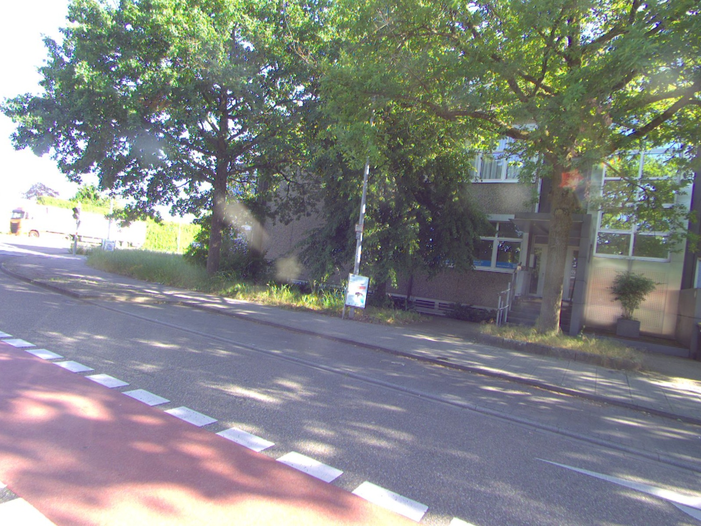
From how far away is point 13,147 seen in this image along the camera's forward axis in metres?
13.9

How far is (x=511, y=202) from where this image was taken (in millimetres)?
18837

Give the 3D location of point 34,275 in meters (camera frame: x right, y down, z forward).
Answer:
(-10.38, 0.40, 13.94)

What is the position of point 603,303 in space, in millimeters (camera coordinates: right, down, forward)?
(9657, 1498, 16762)

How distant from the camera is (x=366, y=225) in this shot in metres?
13.7

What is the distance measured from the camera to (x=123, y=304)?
35.5 feet

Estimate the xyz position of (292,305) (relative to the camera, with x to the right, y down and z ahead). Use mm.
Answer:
(-1789, 1246, 13185)

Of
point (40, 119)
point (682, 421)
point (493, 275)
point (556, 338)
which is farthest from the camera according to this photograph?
point (493, 275)

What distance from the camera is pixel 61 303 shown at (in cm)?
1012

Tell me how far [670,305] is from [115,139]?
21474 mm

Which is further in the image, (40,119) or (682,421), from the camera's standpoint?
(40,119)

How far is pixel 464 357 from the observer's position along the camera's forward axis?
876cm

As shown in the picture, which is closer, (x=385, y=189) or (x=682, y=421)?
(x=682, y=421)

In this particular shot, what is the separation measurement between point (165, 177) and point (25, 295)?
25.3ft

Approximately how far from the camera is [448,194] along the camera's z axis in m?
14.8

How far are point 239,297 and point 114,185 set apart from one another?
1048 centimetres

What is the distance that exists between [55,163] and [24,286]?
173 inches

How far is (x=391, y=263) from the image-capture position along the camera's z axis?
13941 millimetres

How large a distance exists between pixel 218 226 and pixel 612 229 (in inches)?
596

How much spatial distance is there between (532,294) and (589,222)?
523 centimetres

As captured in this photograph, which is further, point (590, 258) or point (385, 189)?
point (590, 258)

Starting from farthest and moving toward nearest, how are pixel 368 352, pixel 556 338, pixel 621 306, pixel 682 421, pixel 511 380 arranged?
pixel 621 306, pixel 556 338, pixel 368 352, pixel 511 380, pixel 682 421

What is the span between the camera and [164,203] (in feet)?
64.7
